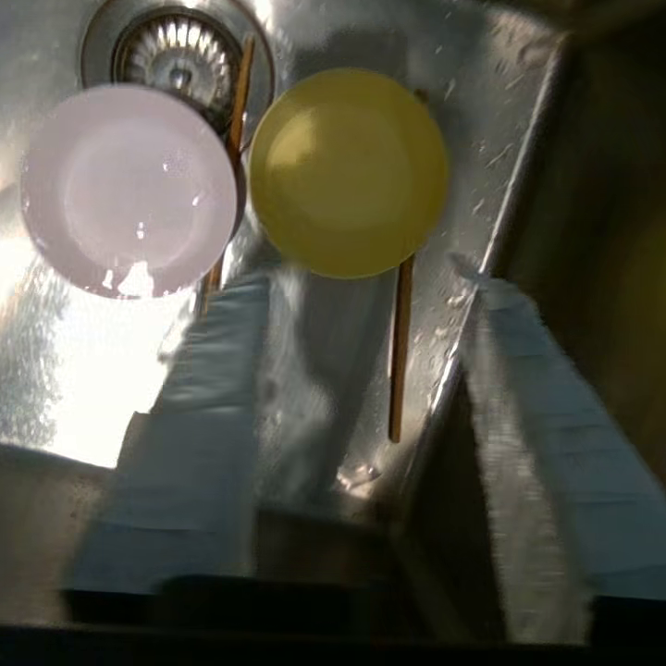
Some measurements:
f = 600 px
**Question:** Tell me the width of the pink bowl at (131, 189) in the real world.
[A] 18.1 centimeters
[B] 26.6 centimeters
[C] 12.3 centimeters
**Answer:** [C]

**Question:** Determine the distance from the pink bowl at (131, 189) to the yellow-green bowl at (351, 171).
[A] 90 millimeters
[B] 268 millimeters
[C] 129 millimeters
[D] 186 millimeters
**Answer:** [C]

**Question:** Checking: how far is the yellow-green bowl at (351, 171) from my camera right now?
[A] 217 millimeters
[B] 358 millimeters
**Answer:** [B]

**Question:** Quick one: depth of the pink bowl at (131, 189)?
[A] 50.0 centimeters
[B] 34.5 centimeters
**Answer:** [B]

